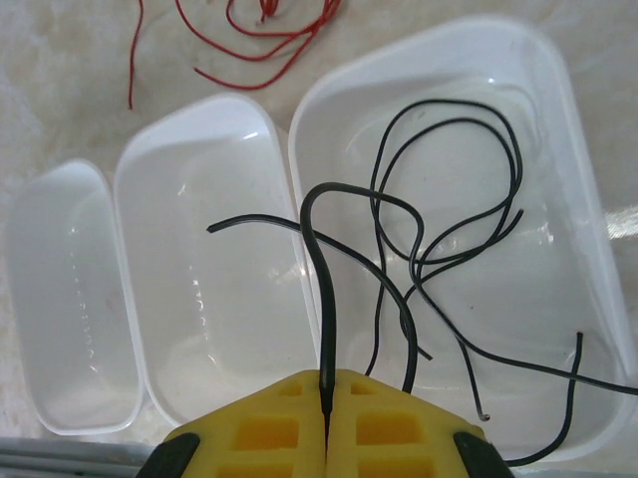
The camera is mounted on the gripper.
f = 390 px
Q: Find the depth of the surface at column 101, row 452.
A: 0.433m
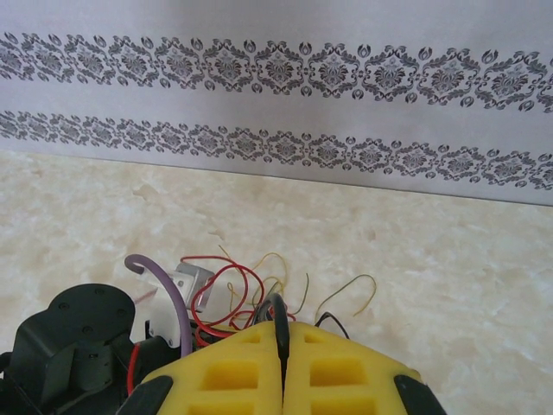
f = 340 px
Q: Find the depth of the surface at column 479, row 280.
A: 0.445m
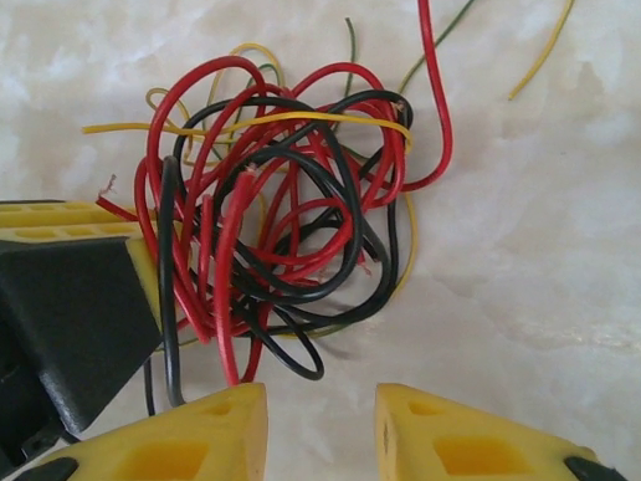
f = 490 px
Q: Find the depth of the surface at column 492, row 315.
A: 0.189m
